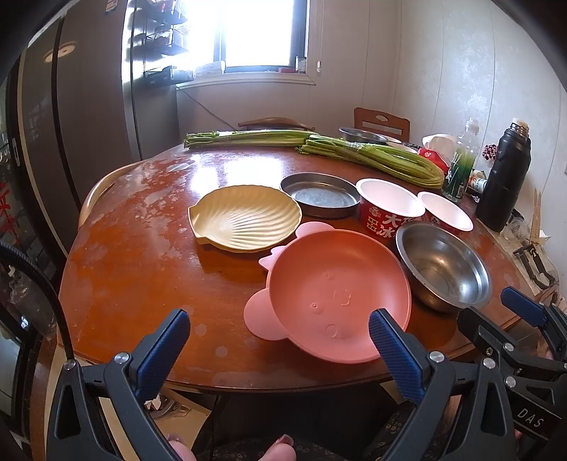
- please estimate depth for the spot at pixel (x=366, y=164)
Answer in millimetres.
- 514 mm.
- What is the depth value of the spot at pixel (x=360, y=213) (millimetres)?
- 298 mm.
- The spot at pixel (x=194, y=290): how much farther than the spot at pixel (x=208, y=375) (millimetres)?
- 61 mm.
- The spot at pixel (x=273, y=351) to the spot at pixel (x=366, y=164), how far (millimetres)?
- 519 mm.
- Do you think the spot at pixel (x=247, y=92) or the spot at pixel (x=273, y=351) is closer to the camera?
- The spot at pixel (x=273, y=351).
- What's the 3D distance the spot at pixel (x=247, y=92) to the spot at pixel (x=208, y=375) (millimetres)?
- 1490 mm.
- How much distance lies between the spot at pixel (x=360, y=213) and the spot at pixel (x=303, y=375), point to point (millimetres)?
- 233 mm.
